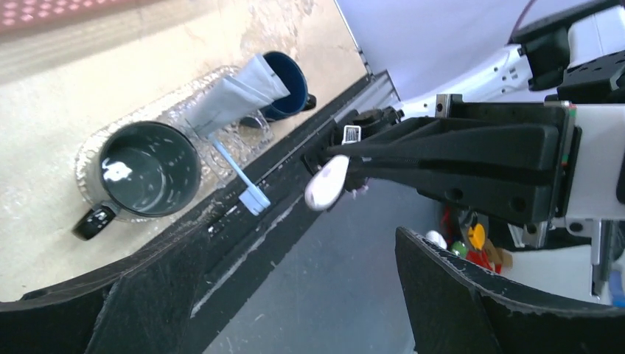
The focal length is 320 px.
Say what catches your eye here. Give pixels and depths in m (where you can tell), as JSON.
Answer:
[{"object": "blue mug", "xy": [289, 74], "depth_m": 0.462}, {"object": "tray", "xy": [87, 153]}, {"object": "grey tube", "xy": [236, 92], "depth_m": 0.277}]

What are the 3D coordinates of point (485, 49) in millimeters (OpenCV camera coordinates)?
(347, -265, 649)

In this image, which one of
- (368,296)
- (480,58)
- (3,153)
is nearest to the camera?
(3,153)

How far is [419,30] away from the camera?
69.5cm

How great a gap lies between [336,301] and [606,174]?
1.517 feet

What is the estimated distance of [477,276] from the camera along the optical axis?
85mm

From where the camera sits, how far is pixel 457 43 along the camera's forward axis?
67.1 cm

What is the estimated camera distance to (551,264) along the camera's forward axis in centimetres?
260.3

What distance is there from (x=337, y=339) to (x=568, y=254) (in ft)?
9.507

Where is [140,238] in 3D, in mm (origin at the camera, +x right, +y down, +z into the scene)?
(-200, 68, 358)

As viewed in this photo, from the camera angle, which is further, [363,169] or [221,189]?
[221,189]

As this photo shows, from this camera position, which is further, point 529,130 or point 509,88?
point 509,88

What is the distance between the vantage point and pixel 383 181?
2.329 feet

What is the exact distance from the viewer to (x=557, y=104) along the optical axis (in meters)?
0.159

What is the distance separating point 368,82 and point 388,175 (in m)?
0.597

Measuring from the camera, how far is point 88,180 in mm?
298

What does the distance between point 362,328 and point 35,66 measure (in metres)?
0.599

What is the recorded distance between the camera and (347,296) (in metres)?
0.571
